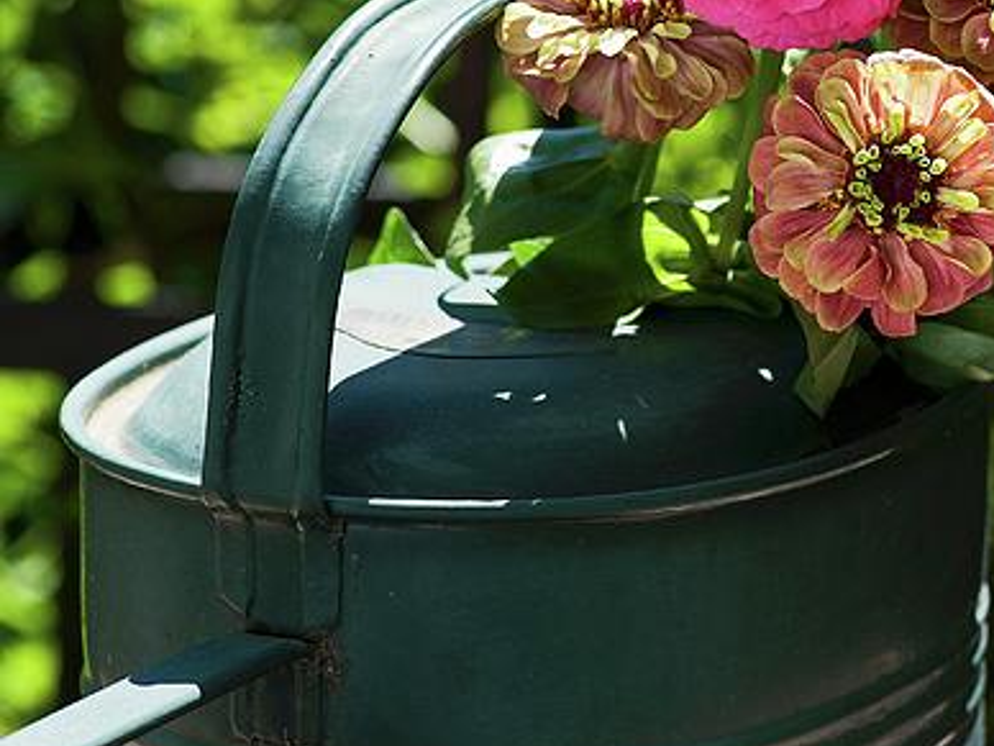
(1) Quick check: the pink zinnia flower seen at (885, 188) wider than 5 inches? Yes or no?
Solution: no
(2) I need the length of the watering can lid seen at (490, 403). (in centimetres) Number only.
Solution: 20.8
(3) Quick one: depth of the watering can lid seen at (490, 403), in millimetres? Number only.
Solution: 1096
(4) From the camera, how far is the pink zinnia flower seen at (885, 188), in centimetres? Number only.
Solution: 107.5
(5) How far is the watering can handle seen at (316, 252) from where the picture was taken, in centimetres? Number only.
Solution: 107.4
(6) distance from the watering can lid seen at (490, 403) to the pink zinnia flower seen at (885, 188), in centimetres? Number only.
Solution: 11.3
